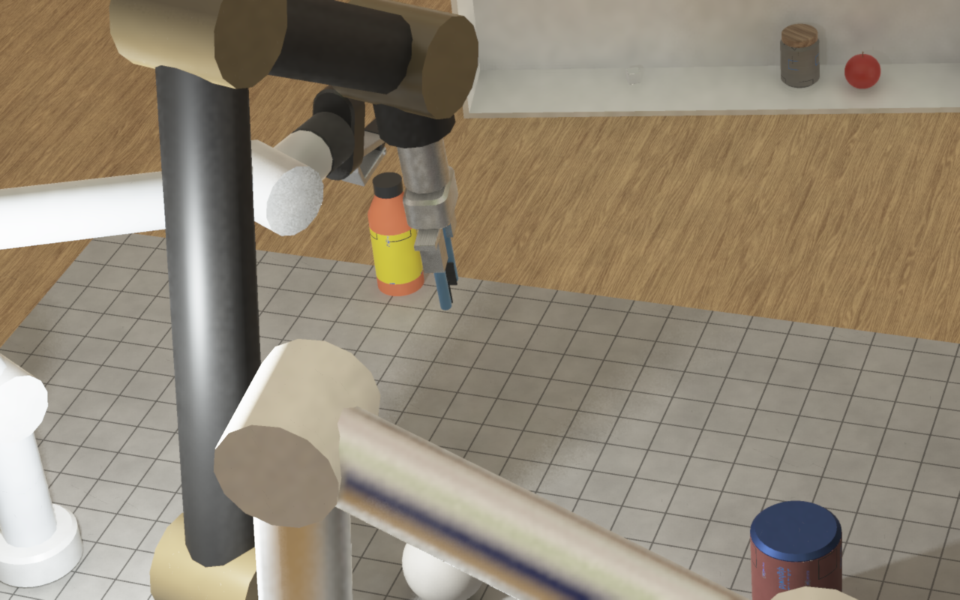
[request] How far off is point (208, 153) from whoever took this picture?
A: 1.71 m B: 0.98 m
[reply] A
[request] Does the gap between the lens and the bottle near (393, 238) exceed 1.2 m?
A: Yes B: No
[reply] A
[request] What's the camera's distance to point (67, 223)?
A: 1.31 m B: 1.91 m C: 0.91 m
[reply] B
[request] Give me the range from the camera to point (311, 307).
A: 1.23 m B: 2.40 m
[reply] B
[request] Which is farther out, point (431, 541) or point (389, 286)?
A: point (431, 541) B: point (389, 286)
[reply] B
